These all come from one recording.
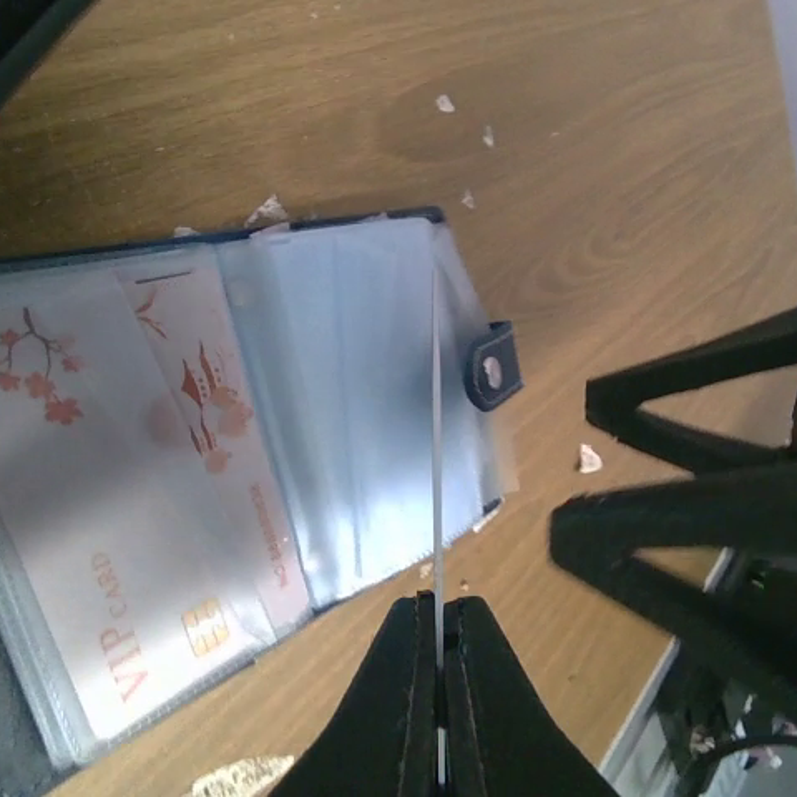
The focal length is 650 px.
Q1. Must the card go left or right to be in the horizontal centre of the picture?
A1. Right

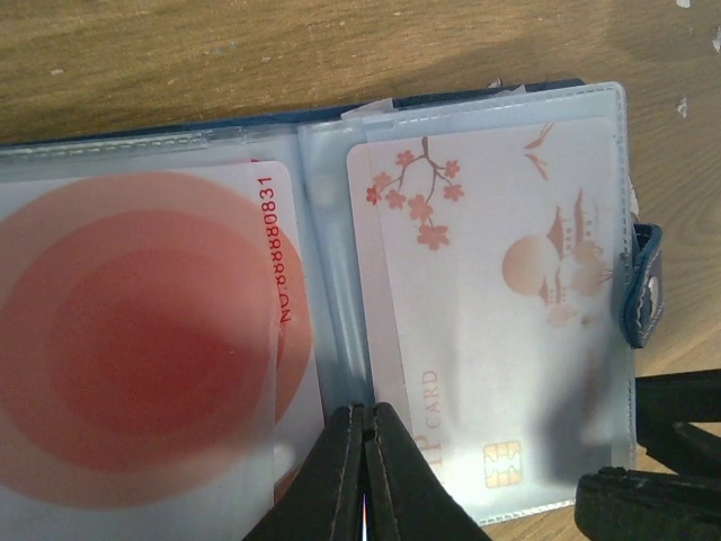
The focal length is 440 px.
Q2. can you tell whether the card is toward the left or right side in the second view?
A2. Right

